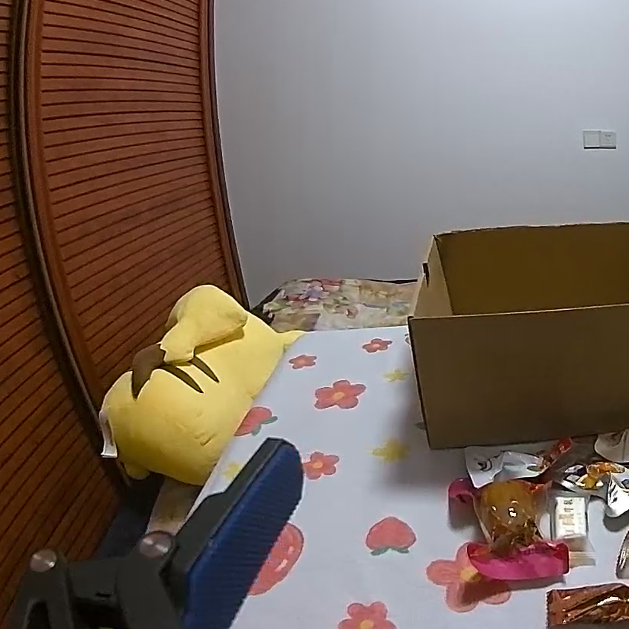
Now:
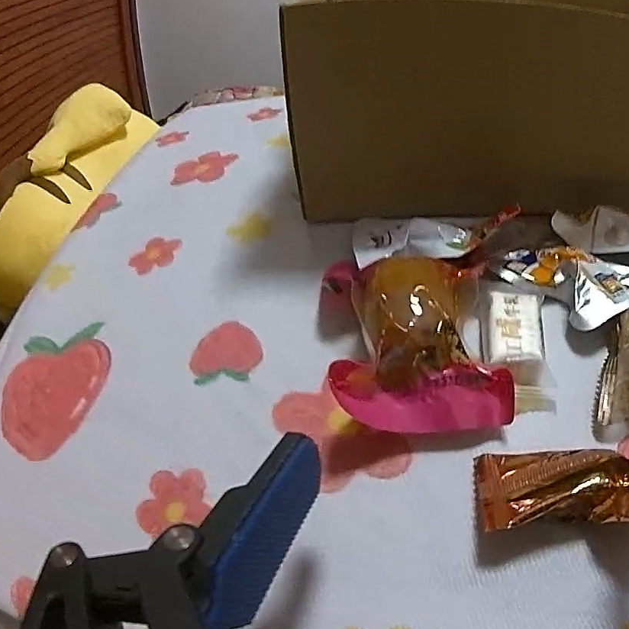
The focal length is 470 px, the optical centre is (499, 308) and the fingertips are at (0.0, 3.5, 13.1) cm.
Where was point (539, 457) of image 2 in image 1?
[582, 589]
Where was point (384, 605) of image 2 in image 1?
out of view
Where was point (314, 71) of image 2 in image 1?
[436, 361]
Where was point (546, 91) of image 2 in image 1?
[587, 363]
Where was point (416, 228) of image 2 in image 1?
[507, 458]
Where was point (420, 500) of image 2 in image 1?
[515, 614]
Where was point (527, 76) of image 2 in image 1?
[574, 356]
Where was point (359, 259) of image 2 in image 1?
[473, 479]
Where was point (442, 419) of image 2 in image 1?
[528, 572]
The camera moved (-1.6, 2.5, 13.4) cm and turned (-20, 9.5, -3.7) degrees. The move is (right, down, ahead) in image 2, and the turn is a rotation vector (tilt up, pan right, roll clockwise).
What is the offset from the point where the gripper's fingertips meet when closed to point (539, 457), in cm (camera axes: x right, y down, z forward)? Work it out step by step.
Match in image 1: (582, 589)
Lens distortion: too large to triangulate
Depth ≈ 14.7 cm
Right of the camera = (x - centre x) × depth / focal length = (539 - 499) × 14.7 / 470 = 1.3 cm
Down from the camera = (y - centre y) × depth / focal length = (457 - 308) × 14.7 / 470 = 4.7 cm
From the fingertips = (right, down, depth) - fingertips = (1.3, 4.7, 14.7) - (0.0, 3.5, 13.1) = (1.3, 1.2, 1.6) cm
Between the fingers? maybe
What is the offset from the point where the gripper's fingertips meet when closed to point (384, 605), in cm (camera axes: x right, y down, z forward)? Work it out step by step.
Match in image 1: out of view, so can't triangulate
Depth ≈ 11.5 cm
Right of the camera ≈ -3.4 cm
Down from the camera ≈ 8.7 cm
From the fingertips = (right, down, depth) - fingertips = (-3.4, 8.7, 11.5) - (0.0, 3.5, 13.1) = (-3.4, 5.2, -1.6) cm
Between the fingers? no
